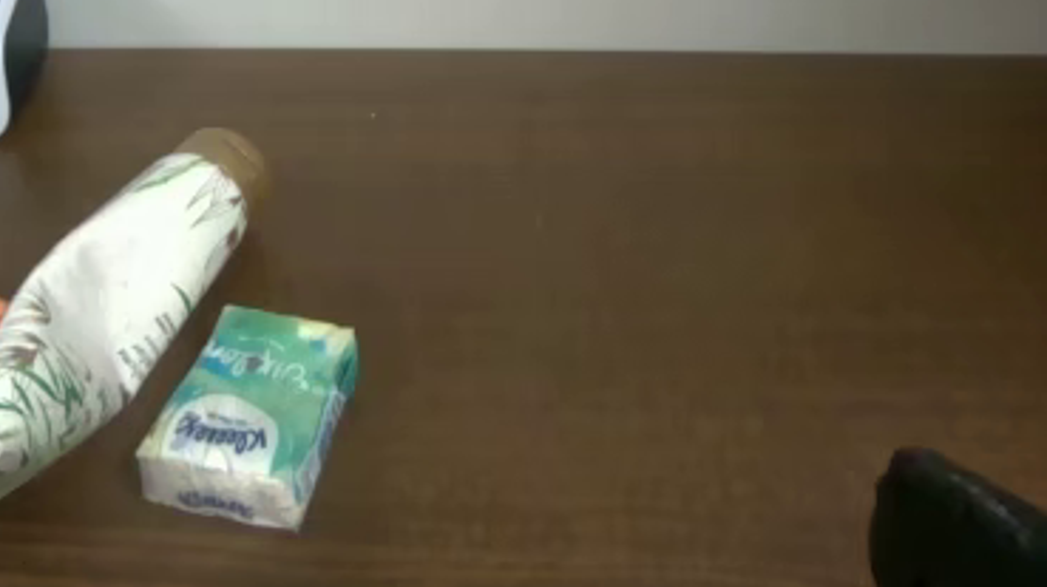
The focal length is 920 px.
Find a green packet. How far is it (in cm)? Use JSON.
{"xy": [234, 449], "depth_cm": 28.4}
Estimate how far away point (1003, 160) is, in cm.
50.5
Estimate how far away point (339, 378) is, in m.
0.321
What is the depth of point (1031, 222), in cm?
45.1
